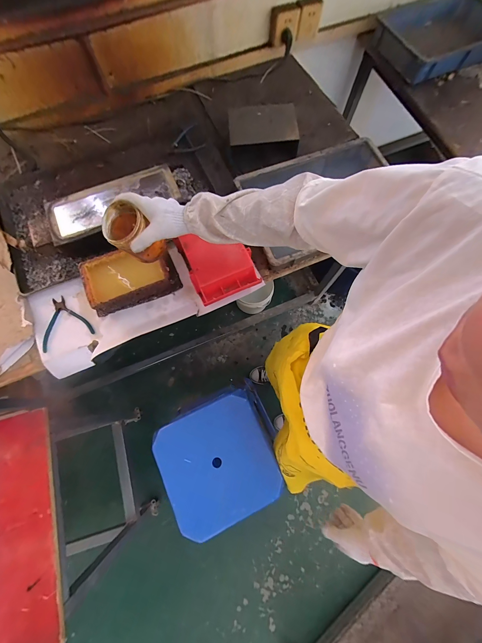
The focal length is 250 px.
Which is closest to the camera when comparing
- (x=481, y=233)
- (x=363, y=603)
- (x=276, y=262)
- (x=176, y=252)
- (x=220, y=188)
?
(x=481, y=233)

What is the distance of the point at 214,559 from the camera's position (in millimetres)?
1191

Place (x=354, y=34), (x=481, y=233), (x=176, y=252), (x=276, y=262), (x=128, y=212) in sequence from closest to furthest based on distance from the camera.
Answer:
1. (x=481, y=233)
2. (x=128, y=212)
3. (x=276, y=262)
4. (x=176, y=252)
5. (x=354, y=34)

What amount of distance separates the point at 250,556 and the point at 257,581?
101mm

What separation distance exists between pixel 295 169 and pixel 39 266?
0.794m

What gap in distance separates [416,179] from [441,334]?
13.9 cm

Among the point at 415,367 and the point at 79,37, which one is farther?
the point at 79,37

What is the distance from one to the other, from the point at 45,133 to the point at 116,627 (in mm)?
2046

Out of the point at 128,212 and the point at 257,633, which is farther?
the point at 257,633

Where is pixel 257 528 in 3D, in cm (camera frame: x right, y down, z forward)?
(8.0, 99.6, 121.5)

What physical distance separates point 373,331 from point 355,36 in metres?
1.736

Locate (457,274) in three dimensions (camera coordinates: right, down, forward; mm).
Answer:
(170, -37, 199)

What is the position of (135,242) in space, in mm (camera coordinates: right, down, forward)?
(-192, -144, 462)

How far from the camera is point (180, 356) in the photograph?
4.651 ft

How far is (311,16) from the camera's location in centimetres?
107.5

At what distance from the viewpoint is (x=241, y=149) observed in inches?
31.23

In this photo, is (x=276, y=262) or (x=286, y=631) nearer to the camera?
(x=276, y=262)

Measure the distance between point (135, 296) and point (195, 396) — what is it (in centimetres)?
90.9

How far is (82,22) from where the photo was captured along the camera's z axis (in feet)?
2.476

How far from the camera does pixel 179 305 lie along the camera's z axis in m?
0.683

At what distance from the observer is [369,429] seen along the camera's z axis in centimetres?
24.9

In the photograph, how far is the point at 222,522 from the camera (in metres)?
0.642

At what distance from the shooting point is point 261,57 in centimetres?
107.9
